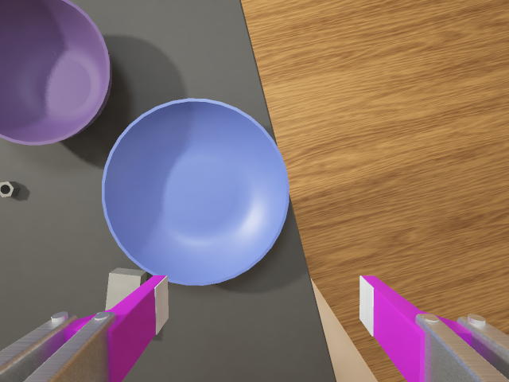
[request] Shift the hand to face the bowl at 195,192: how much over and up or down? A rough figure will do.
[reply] left by 0.07m, then up by 0.05m
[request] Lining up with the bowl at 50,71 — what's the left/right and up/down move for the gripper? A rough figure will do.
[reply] left by 0.23m, then up by 0.18m
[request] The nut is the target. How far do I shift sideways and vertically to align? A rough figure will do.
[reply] left by 0.27m, then up by 0.05m
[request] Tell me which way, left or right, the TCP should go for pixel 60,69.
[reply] left
